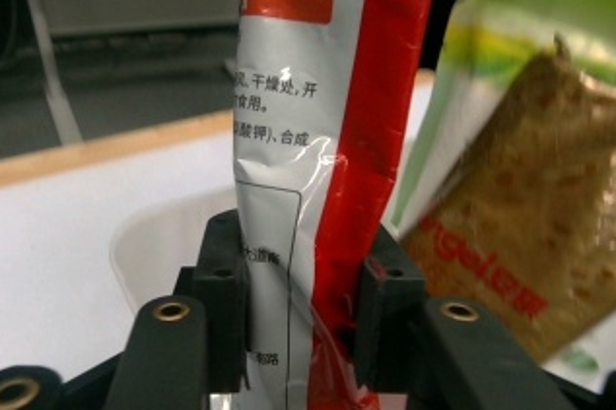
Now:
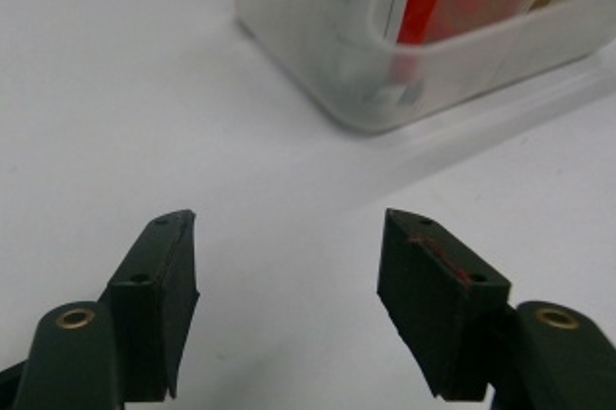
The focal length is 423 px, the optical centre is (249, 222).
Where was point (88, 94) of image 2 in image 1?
out of view
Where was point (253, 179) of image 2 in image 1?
out of view
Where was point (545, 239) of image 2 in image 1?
out of view
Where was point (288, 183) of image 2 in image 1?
out of view
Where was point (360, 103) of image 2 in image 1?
out of view
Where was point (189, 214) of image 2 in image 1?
on the gripper
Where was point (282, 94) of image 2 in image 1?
out of view
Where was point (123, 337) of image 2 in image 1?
on the gripper
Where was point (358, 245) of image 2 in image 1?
out of view
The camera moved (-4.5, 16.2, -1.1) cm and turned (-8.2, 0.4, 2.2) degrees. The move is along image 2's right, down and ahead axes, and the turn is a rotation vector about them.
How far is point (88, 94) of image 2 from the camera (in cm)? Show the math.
Match in image 1: out of view, so can't triangulate
Estimated depth ≈ 20.5 cm
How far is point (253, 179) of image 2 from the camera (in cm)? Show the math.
Match in image 1: out of view, so can't triangulate
Estimated depth ≈ 18.2 cm
